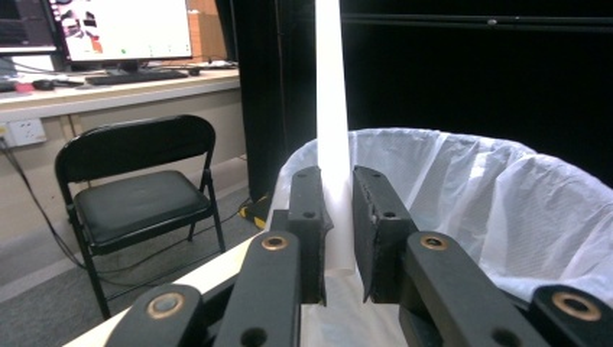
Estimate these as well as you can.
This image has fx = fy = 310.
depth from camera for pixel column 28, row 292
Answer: Approximately 1.232 meters.
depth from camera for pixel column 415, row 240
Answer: Approximately 0.072 meters.
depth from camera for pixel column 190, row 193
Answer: Approximately 1.199 meters.
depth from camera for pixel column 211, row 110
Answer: Approximately 1.723 meters.
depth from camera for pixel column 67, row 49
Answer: Approximately 1.377 meters.
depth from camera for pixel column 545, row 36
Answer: Approximately 0.921 meters.
